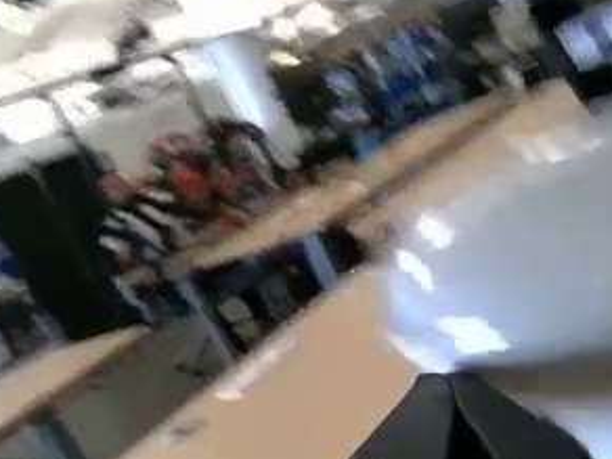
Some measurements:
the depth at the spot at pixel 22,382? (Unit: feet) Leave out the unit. 7.9
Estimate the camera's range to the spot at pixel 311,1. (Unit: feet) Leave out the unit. 17.9
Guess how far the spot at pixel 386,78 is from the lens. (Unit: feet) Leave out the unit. 16.3
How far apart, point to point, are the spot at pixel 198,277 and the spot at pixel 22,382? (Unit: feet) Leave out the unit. 3.6
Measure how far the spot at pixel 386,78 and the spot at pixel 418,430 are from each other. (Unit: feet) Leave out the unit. 16.6
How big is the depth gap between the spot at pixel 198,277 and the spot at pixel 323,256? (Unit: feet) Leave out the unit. 2.2
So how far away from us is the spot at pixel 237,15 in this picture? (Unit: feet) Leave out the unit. 17.7
